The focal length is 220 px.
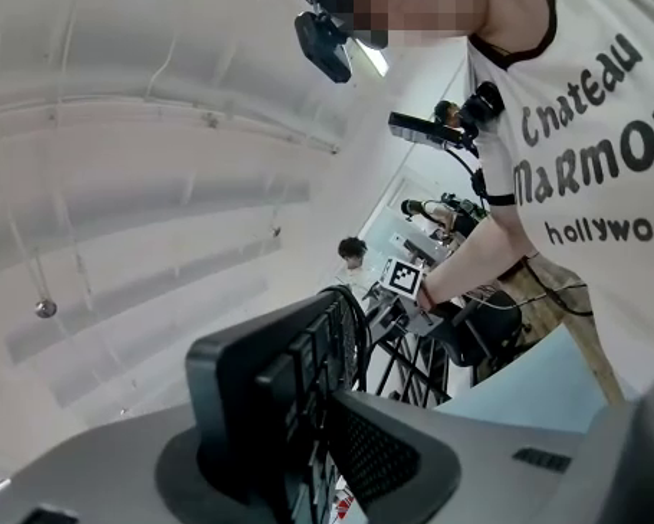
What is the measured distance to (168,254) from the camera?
2910mm

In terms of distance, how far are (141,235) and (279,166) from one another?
2.56 metres

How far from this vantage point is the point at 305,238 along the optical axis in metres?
5.95

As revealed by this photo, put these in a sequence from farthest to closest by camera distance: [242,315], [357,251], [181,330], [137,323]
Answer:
[242,315], [181,330], [137,323], [357,251]

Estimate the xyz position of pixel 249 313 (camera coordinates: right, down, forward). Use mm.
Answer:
(-2411, 1570, 6350)

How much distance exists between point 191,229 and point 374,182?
393.8 centimetres

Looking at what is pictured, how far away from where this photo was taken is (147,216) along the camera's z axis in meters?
2.19

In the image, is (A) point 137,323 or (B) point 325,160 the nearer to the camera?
(A) point 137,323

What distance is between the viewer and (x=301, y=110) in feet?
10.47

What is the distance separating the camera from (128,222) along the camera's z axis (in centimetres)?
198.4

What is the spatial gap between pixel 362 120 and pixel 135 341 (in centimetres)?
653.9

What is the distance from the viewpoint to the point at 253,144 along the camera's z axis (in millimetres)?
3017

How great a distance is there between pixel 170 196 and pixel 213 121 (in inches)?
42.69

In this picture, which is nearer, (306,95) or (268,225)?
(306,95)

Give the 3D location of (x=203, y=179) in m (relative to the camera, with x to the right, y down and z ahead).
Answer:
(-1.677, -1.189, 2.680)

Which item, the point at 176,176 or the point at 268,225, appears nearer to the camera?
the point at 176,176

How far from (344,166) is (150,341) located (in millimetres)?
5717

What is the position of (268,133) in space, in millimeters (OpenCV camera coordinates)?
(-852, -1980, 3037)

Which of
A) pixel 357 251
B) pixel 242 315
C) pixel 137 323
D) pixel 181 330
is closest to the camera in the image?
pixel 357 251

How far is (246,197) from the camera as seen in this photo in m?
3.63

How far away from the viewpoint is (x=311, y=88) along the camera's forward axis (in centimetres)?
303.1

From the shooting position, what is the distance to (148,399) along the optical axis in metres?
3.58

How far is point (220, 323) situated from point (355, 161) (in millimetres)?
5348
